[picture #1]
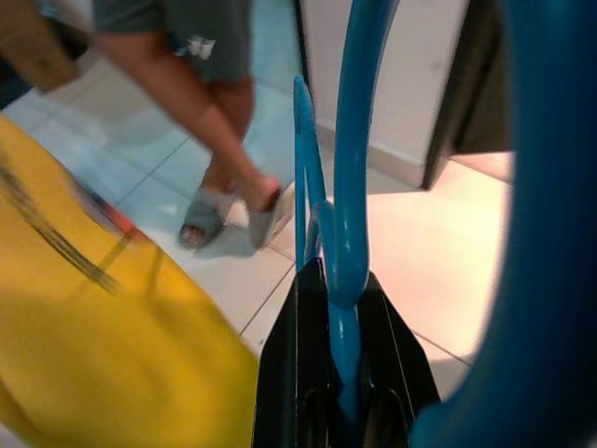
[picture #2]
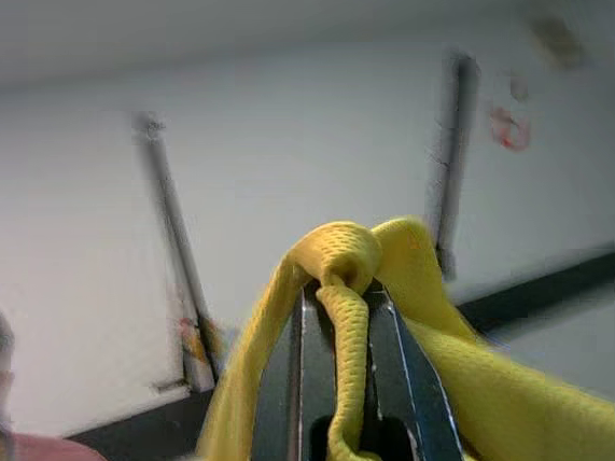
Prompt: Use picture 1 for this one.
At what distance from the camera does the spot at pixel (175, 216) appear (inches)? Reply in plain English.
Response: Maybe 40.9 inches.

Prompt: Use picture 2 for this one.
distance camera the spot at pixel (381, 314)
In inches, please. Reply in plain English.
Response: Estimated at 3.2 inches.

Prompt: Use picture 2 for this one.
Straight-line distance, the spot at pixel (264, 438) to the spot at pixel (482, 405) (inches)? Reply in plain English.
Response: That's roughly 1.9 inches.

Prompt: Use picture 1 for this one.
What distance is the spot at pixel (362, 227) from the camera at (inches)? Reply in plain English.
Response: About 2.7 inches.

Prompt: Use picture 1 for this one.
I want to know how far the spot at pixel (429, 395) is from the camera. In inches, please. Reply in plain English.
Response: Somewhere near 2.6 inches.

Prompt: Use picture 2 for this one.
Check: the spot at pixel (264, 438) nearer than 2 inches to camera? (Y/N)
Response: N.

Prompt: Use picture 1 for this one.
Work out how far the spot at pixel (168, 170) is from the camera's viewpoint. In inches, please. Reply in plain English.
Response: Approximately 44.1 inches.

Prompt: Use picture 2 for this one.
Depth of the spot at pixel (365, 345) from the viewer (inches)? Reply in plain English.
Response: That's 2.9 inches.

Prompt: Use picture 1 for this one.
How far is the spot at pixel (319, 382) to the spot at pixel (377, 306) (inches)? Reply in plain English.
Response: It's about 0.9 inches.

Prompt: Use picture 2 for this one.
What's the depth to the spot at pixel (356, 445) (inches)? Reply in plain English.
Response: Approximately 2.5 inches.

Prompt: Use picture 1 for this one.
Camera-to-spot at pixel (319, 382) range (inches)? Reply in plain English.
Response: The spot at pixel (319, 382) sits about 2.5 inches away.

